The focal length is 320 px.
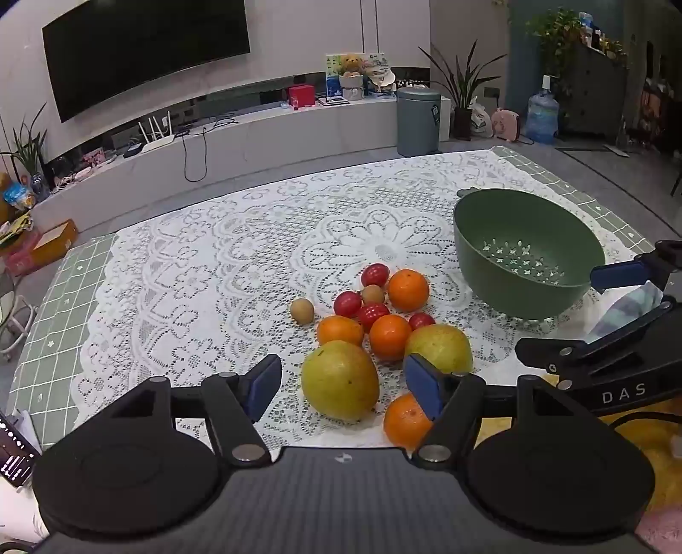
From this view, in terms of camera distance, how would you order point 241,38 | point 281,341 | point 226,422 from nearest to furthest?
1. point 226,422
2. point 281,341
3. point 241,38

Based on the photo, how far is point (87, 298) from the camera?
40.1cm

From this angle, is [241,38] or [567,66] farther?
[567,66]

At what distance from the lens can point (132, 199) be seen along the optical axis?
4.902 feet

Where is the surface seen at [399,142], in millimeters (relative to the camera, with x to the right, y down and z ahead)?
(338, -837, 1720)

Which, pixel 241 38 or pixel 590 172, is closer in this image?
pixel 241 38

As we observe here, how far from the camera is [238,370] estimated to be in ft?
0.997

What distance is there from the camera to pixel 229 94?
5.200 ft

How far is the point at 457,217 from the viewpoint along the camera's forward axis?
0.354 meters

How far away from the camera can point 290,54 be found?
1497 mm

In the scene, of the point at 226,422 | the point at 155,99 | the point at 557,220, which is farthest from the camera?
the point at 155,99

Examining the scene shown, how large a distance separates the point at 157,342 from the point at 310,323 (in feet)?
0.624

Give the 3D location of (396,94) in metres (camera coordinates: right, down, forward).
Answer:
(0.306, -1.073, 1.554)

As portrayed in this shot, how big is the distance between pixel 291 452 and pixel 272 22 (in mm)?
2010

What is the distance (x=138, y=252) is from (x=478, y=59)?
2.469 m

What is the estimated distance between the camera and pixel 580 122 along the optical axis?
2000 mm

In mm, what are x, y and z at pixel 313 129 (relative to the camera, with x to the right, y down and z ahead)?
(-160, -867, 1627)

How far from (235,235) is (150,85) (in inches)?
64.46

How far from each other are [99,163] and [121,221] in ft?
1.496

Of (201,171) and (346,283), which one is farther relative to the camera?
(201,171)

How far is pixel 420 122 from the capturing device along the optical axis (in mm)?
1551

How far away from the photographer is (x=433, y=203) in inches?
20.36

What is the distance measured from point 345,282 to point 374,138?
164.6 cm
